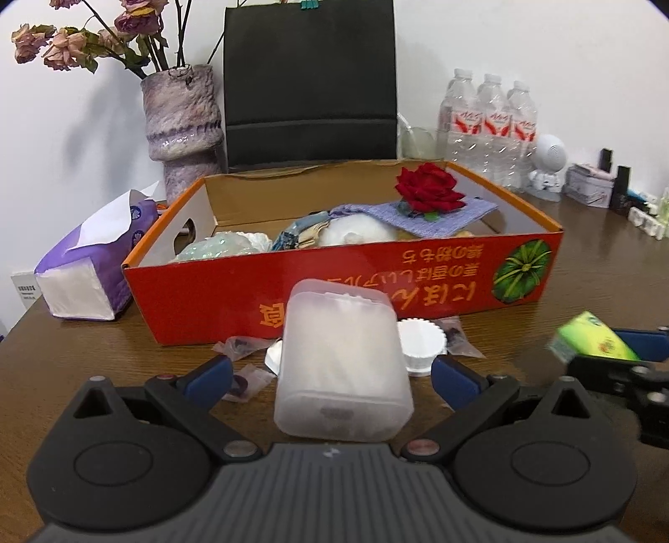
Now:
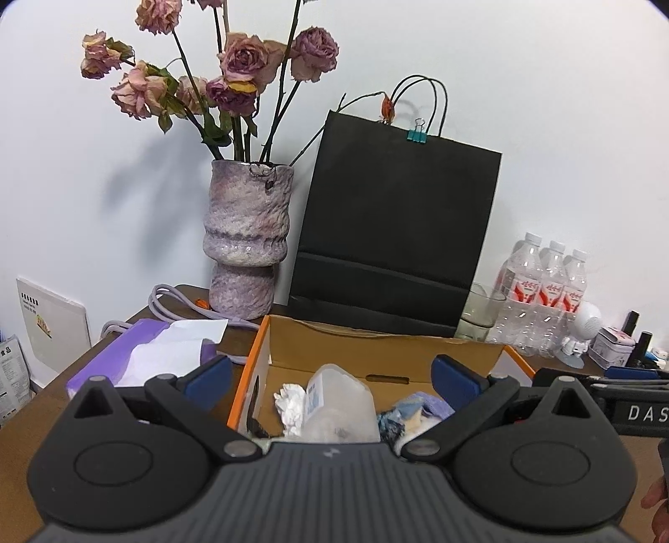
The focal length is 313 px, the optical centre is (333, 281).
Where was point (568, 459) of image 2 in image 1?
on the gripper
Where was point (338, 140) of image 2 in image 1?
[238, 29]
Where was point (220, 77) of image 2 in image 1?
[123, 12]
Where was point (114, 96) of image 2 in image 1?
[45, 61]
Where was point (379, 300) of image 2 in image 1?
[311, 149]
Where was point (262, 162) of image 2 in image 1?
[179, 66]
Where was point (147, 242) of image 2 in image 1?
[109, 181]
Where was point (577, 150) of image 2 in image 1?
out of view
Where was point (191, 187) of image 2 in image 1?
[134, 118]
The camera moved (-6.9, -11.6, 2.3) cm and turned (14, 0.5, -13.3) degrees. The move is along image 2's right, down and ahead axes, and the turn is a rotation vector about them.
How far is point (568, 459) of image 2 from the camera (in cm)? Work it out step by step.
In image 1: it moves with the camera, so can't triangulate
Depth ≈ 4.3 cm
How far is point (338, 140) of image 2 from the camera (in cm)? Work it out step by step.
In image 1: (238, 29)
Lens distortion: too large to triangulate
Depth ≈ 38.7 cm
